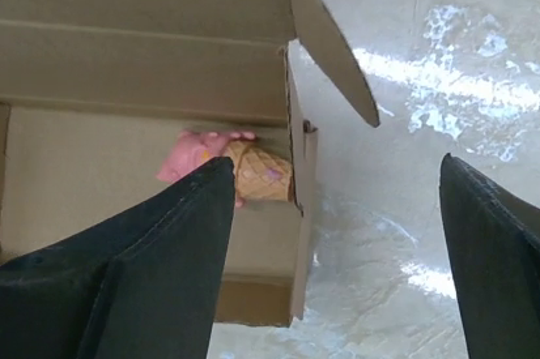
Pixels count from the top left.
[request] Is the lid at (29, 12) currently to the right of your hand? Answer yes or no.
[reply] No
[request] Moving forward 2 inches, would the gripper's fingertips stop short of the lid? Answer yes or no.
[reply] No
